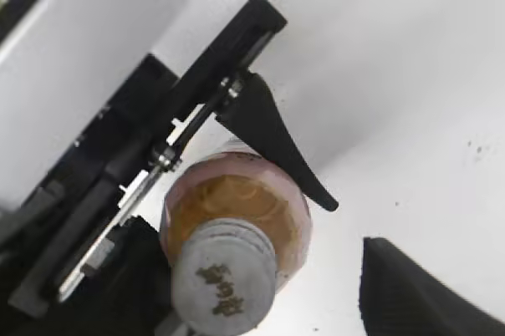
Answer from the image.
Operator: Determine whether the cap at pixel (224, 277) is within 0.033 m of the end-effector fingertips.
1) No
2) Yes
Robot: 2
